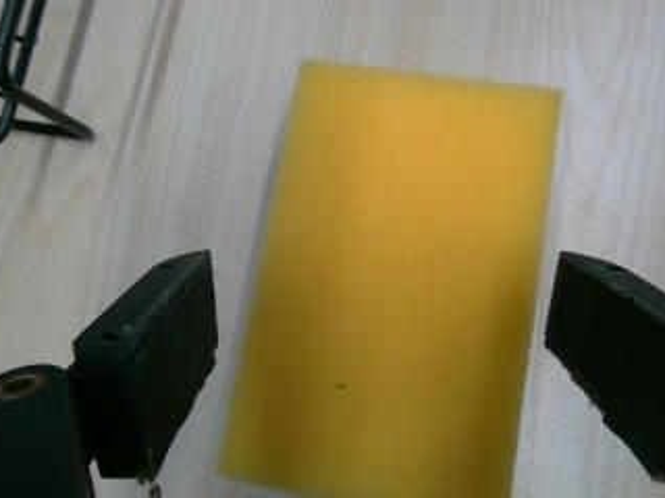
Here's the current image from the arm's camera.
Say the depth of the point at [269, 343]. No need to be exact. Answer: 112 millimetres
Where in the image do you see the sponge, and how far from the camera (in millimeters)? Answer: [406, 281], 111 millimetres
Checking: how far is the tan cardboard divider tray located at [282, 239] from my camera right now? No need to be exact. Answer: no tan cardboard divider tray visible
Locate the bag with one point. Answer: no bag in view
